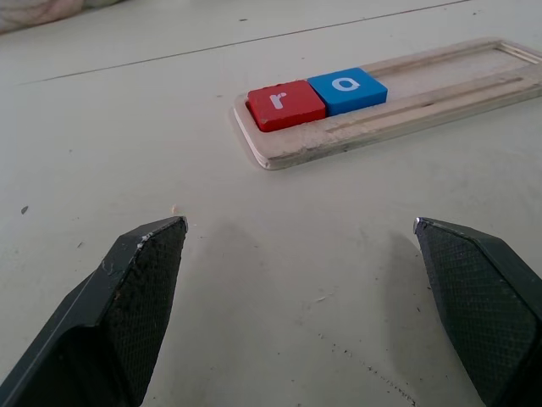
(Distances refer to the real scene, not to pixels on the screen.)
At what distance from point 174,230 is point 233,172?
49 mm

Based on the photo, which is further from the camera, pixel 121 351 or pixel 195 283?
pixel 195 283

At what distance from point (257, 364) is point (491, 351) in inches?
2.03

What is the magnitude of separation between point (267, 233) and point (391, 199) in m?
0.047

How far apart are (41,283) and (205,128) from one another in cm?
9.1

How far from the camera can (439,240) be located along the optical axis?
91 millimetres

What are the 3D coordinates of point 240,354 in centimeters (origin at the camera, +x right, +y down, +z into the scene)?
(-0.8, 3.8, 8.4)

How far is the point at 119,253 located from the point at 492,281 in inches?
3.03

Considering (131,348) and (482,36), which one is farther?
(482,36)

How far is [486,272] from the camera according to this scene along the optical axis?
0.069 metres

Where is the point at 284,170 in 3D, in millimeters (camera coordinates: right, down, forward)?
(6, -14, 137)

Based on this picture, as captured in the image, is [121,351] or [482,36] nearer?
[121,351]

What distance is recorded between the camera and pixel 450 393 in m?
0.075

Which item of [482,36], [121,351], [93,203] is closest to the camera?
[121,351]

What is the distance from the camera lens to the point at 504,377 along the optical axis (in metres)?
0.064

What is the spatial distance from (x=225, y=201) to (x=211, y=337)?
0.174 ft

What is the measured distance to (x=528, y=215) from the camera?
4.33 inches

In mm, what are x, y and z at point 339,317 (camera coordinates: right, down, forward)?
(19, 31, 91)

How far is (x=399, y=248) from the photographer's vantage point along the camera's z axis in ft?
0.348

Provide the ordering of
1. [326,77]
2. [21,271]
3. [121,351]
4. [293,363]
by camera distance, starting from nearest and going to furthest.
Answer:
1. [121,351]
2. [293,363]
3. [21,271]
4. [326,77]

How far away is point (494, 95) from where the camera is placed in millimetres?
154

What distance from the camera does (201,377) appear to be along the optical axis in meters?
0.080

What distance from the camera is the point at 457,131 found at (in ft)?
0.479
